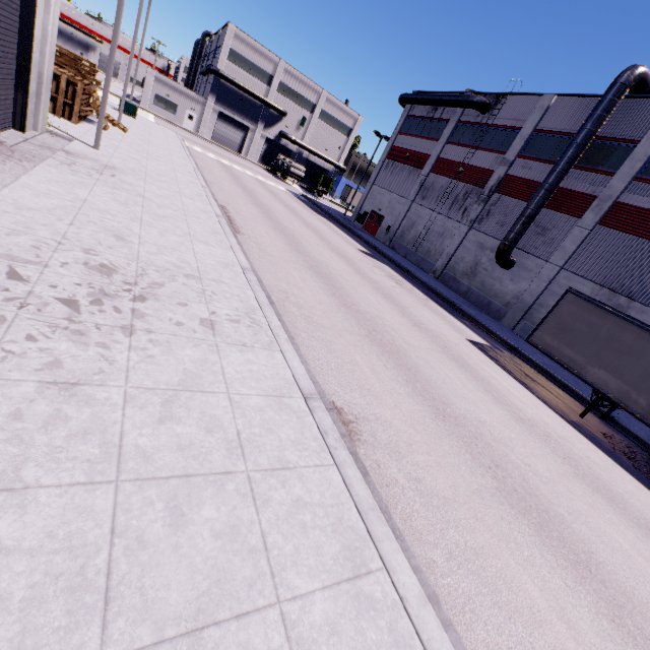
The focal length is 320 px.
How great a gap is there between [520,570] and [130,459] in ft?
17.5

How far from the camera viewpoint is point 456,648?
3.24 m

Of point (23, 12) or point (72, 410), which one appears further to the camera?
point (23, 12)

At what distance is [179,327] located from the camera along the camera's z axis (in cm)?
537

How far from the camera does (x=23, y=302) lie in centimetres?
430

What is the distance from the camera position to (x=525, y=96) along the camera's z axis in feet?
81.6

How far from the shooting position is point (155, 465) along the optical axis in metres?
3.24

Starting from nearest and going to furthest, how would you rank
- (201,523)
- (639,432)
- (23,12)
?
(201,523) < (23,12) < (639,432)

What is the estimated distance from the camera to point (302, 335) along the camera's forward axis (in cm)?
779

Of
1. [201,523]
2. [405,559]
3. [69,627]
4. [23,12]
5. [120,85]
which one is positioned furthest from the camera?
[120,85]

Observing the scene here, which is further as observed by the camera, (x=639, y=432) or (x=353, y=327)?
(x=639, y=432)

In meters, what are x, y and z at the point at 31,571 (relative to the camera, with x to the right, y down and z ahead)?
(-2.01, 1.69, 2.23)

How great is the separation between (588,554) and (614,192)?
21723 mm

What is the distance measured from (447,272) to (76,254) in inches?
1054

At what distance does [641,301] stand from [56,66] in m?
31.8

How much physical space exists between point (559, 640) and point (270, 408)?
4.52 m

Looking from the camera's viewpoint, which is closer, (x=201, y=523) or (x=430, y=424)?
(x=201, y=523)

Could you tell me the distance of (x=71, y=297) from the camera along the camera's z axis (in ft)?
15.8

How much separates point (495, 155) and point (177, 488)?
31.4 meters

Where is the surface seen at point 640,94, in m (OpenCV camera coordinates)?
(18.28, -13.34, 18.84)

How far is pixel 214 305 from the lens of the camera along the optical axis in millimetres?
6559

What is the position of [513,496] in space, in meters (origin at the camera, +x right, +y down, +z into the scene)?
(3.52, 3.20, 6.07)

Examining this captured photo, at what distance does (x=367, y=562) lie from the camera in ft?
11.1
